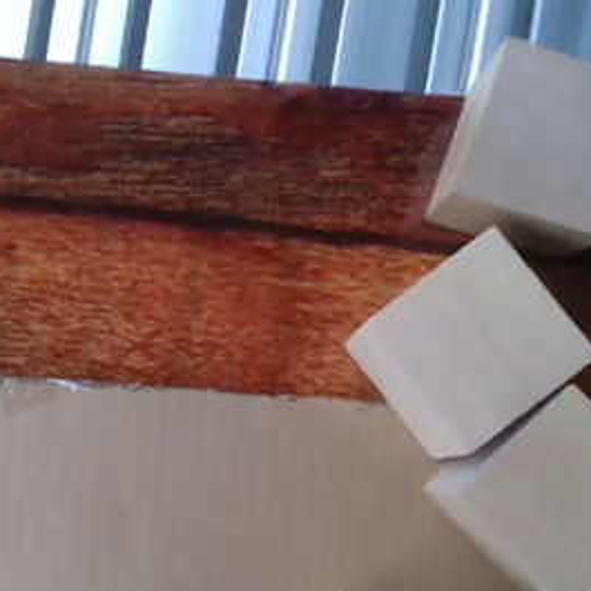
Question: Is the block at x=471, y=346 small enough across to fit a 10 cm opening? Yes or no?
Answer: yes

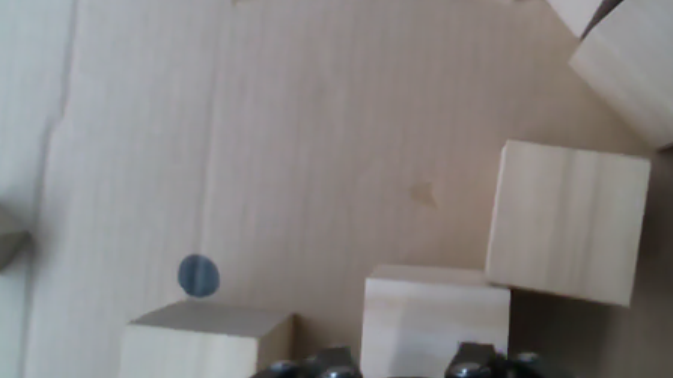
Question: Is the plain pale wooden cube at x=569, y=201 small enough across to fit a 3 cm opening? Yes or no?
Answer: no

